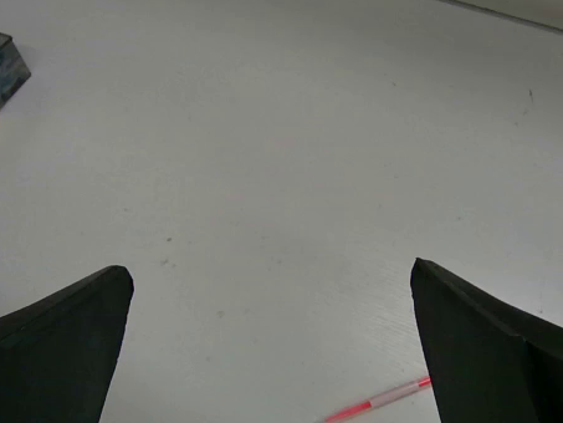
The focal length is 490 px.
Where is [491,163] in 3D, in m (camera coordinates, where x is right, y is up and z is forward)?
(0.243, 0.055, 0.564)

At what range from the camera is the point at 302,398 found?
18.21 inches

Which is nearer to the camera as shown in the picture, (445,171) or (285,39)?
(445,171)

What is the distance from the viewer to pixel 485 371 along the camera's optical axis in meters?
0.088

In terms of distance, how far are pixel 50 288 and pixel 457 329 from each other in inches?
20.72

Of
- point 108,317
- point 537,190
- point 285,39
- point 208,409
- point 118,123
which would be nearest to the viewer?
point 108,317

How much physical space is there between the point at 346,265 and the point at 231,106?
10.30 inches

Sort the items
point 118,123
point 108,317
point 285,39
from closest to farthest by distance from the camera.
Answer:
point 108,317 → point 118,123 → point 285,39

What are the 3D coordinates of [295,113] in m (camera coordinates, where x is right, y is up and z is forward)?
(0.017, 0.123, 0.622)

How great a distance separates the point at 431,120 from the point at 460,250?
174mm

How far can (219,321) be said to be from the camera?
0.504 metres

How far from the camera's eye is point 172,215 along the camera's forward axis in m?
0.568

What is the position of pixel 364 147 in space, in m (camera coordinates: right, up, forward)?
(0.100, 0.077, 0.589)

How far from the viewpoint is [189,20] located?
0.721m

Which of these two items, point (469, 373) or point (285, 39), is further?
point (285, 39)

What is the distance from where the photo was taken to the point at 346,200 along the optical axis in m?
0.557

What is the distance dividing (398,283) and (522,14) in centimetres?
44.3

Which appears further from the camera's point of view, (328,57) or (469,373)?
(328,57)

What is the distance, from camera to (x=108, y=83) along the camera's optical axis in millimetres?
675

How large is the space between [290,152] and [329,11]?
0.820 feet

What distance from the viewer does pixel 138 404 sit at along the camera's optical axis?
473 mm

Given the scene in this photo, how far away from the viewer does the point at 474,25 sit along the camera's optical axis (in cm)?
66.8

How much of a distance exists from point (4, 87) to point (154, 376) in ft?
1.482
